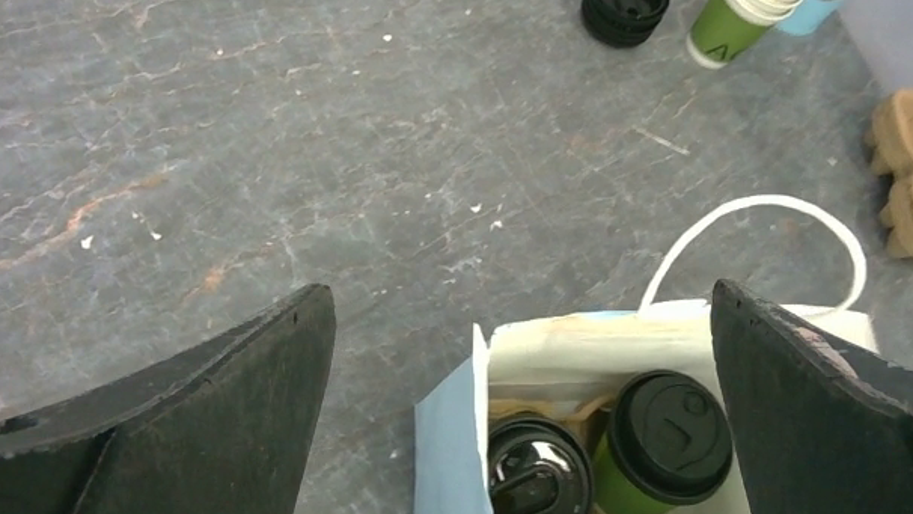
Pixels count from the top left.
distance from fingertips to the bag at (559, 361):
10.6 inches.
